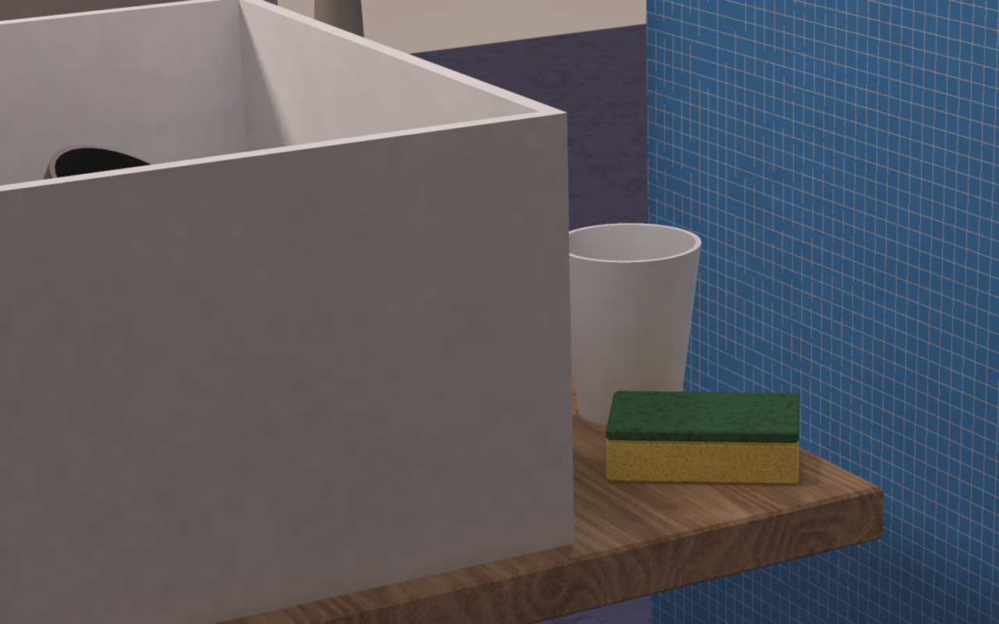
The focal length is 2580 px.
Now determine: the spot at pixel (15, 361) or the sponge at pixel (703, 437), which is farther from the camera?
the sponge at pixel (703, 437)

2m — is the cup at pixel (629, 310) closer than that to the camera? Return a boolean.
true

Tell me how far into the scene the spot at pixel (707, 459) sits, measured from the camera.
~1.36m

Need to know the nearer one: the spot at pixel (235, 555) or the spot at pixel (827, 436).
the spot at pixel (235, 555)

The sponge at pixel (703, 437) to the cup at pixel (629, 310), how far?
~0.10m

